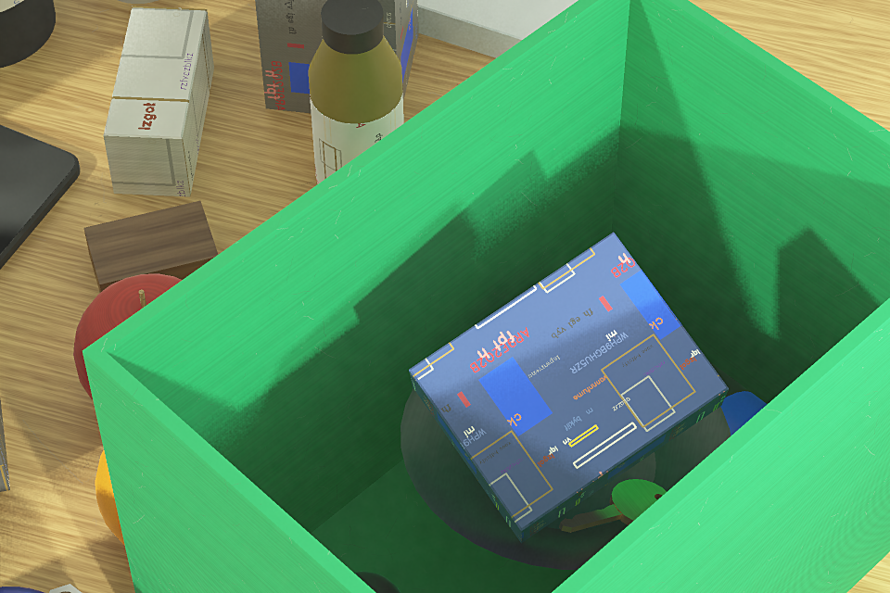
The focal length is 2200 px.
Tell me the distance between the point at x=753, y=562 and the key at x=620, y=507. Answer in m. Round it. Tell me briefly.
About 0.06 metres apart.
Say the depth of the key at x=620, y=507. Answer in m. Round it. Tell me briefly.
0.89 metres.
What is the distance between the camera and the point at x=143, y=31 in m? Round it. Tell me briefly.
I'd say 1.17 metres.
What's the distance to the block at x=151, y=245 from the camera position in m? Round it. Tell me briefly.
Depth: 1.11 metres.
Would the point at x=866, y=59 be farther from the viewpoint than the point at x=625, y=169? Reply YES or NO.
YES
